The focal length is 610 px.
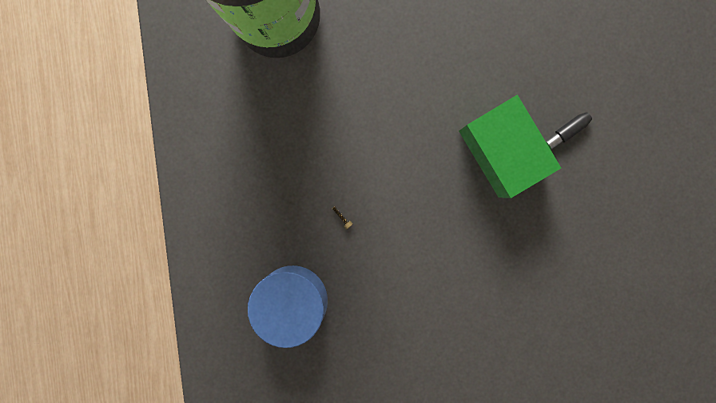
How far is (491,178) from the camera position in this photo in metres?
0.515

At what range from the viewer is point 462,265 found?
1.752 ft

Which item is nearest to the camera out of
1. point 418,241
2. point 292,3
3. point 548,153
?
point 292,3

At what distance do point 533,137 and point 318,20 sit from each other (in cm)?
20.7

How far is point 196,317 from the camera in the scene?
0.543 meters

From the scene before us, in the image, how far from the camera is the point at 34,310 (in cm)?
137.1

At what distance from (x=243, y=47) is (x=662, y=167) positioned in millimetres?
378

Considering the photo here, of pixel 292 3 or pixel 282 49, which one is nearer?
pixel 292 3

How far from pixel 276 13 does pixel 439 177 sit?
0.202m

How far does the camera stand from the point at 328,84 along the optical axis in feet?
1.756

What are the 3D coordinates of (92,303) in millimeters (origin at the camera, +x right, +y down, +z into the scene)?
(-593, 227, 1367)

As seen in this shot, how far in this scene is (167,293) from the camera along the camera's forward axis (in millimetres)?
1361

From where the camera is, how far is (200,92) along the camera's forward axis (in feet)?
1.768

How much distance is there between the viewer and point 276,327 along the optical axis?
1.627 ft

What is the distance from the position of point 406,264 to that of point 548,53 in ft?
0.722

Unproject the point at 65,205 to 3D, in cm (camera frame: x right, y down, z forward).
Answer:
(-65.1, 0.8, 136.5)

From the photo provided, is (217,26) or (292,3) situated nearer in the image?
(292,3)

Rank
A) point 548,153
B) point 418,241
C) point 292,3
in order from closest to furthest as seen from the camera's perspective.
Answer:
point 292,3 → point 548,153 → point 418,241

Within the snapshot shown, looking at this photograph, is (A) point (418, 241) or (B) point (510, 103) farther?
(A) point (418, 241)

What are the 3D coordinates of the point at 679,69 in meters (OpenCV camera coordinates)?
(0.276, -0.113, 0.525)

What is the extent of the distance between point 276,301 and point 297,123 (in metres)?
0.156

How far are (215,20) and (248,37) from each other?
8.3 centimetres

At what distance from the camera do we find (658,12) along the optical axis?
525 millimetres
